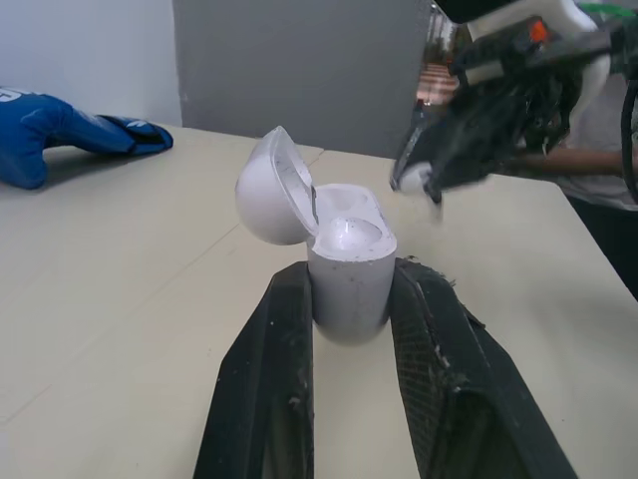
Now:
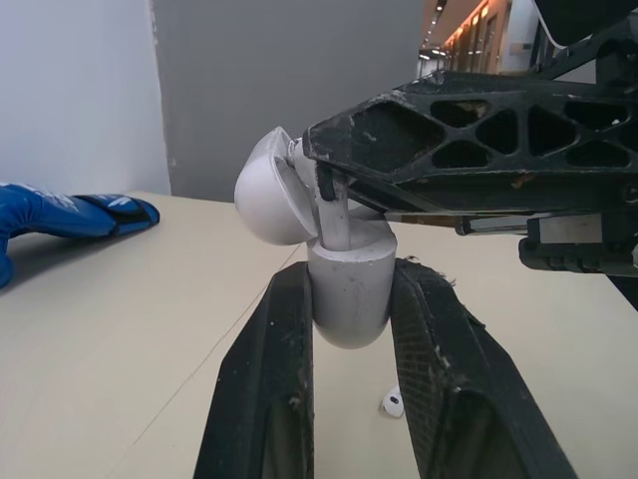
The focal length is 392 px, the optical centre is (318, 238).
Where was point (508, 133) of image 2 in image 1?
moved
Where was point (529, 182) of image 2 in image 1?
moved
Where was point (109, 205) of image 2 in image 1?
[127, 125]
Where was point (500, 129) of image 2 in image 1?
moved
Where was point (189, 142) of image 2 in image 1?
[204, 73]
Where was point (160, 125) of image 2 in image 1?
[176, 52]
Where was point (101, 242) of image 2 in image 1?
[118, 161]
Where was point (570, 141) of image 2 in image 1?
moved
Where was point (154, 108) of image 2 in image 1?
[170, 33]
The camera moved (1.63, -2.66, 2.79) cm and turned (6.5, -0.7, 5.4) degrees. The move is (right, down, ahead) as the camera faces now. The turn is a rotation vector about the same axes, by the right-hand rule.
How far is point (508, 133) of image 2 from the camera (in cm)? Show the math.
Match in image 1: it moved, so can't triangulate
Depth ~ 7.0 cm
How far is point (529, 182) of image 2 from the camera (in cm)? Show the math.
Match in image 1: it moved, so can't triangulate
Depth ~ 7.1 cm
